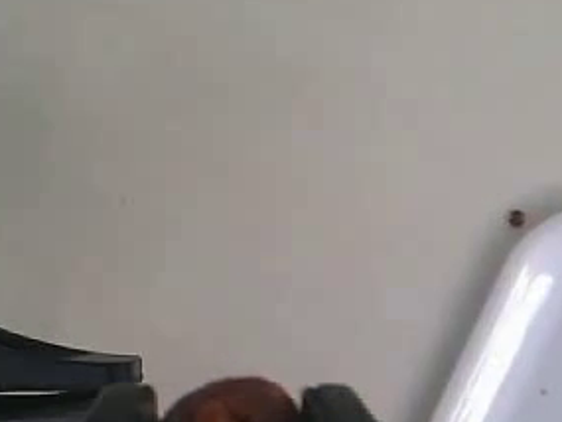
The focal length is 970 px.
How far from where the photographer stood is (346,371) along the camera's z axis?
1.183 ft

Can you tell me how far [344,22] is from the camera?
399 millimetres

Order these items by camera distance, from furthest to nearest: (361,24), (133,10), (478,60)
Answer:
(133,10) > (361,24) > (478,60)

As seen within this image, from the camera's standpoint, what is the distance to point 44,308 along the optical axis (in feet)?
1.687

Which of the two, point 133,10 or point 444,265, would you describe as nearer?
point 444,265

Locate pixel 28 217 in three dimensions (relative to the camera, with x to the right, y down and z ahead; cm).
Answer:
(-14.4, 0.4, 54.6)

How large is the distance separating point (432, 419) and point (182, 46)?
234 mm

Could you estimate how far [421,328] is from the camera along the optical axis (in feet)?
1.118

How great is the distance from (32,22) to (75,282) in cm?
18.6

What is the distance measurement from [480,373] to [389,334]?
4.3 cm

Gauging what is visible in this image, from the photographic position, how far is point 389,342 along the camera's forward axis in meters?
0.349

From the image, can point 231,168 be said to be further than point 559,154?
Yes

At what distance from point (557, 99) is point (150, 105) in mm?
224

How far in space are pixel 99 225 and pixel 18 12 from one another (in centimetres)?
19.1

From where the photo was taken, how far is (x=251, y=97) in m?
0.430

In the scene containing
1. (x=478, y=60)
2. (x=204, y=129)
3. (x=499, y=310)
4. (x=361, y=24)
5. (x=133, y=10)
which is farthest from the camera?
(x=133, y=10)

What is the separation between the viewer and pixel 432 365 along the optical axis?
1.097ft

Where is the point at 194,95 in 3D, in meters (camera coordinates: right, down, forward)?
(-0.041, -0.055, 0.461)

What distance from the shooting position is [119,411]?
106mm

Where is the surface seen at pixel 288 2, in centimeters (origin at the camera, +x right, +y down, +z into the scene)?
(0.3, -9.1, 42.5)

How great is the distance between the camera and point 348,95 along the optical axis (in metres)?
0.389

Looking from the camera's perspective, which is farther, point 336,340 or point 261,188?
point 261,188

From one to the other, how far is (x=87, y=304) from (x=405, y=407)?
0.204 metres
